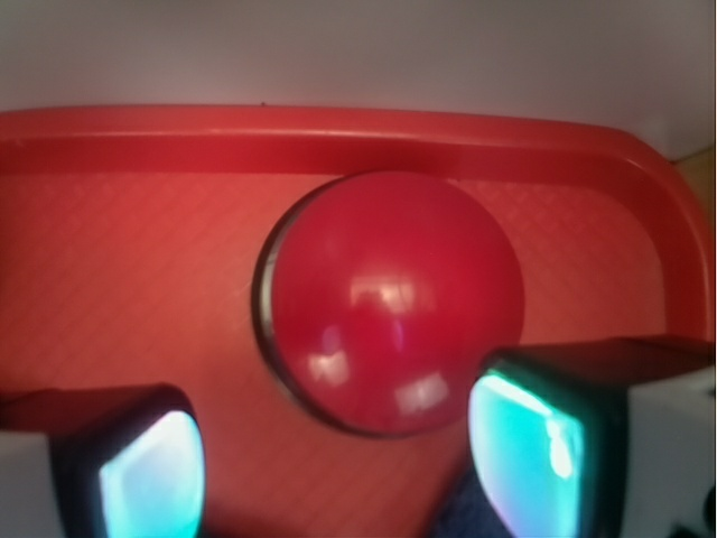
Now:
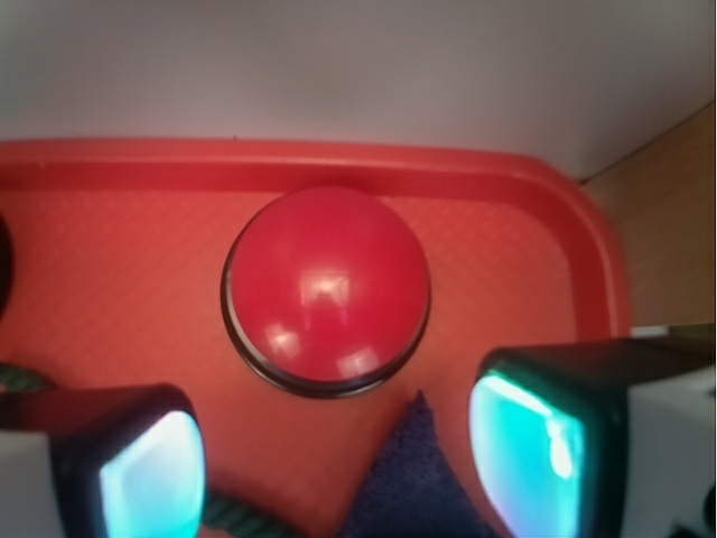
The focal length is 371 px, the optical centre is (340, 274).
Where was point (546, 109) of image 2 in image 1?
[663, 74]
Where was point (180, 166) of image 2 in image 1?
[193, 142]
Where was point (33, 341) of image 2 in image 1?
[19, 362]
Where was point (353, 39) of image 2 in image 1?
out of view
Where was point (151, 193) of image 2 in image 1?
[157, 176]
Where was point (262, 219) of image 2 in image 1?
[308, 211]
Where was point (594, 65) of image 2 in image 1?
out of view
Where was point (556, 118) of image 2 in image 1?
[671, 86]
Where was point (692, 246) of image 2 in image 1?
out of view
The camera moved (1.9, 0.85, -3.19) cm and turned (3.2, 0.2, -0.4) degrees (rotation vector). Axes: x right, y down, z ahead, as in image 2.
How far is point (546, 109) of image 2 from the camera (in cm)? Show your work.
In image 1: (663, 74)
Lens distortion: too large to triangulate
Depth by eye ~ 13.2 cm
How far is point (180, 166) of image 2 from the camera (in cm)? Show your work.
In image 1: (193, 142)
Lens distortion: small
Without the rotation = (193, 142) rotated by (-3.2, -0.2, 0.4) degrees = (195, 164)
Disparity in x = 195 - 180 = 15 px
Pixels from centre = 195 - 340 = -145 px
Depth = (focal length * move right - pixels from centre * move ahead) / disparity = (371 * 1.9 - (-145) * (-3.19)) / 15 = (704.9 - 462.55) / 15 = 242.35 / 15 = 16.2 cm
